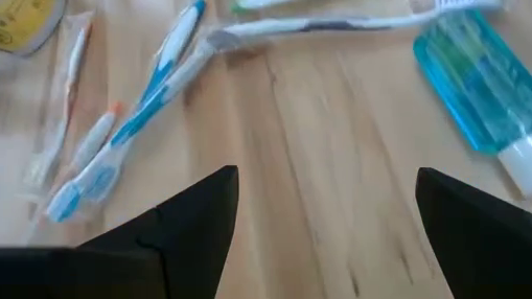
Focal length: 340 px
(1) Suppose the white toothbrush near [348, 22] gets packed so it sits right over the blue toothbrush near [165, 65]. In the photo, does the white toothbrush near [348, 22] move right or left?
A) right
B) left
Solution: B
(2) If the blue toothbrush near [165, 65] slides left in the image, does the sideways gap between it and the white toothbrush near [348, 22] get smaller?
A) no
B) yes
Solution: A
